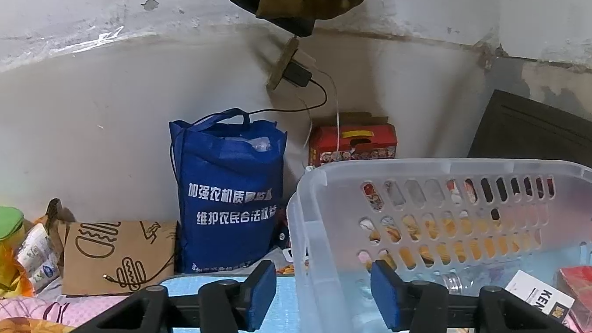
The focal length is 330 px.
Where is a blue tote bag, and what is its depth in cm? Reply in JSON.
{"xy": [231, 190], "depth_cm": 67.1}
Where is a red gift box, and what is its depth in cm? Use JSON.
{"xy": [353, 141], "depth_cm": 89.4}
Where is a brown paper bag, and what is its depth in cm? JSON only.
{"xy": [117, 255], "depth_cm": 65.9}
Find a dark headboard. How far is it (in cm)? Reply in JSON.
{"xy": [576, 146], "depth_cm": 78.6}
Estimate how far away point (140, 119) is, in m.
0.655
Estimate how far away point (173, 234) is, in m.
0.736
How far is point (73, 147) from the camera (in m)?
0.598
